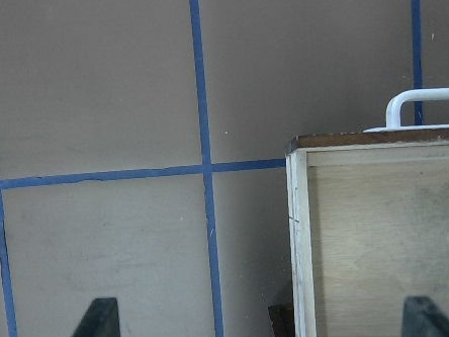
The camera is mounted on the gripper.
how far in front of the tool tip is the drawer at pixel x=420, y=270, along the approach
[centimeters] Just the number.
24.4

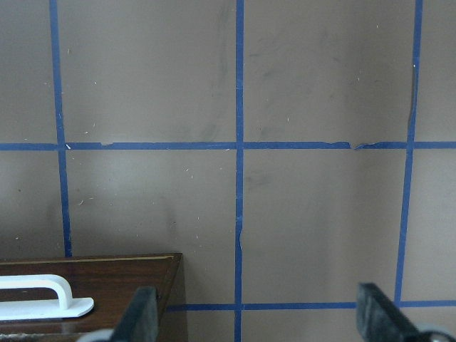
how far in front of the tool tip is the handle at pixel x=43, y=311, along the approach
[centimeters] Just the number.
17.0

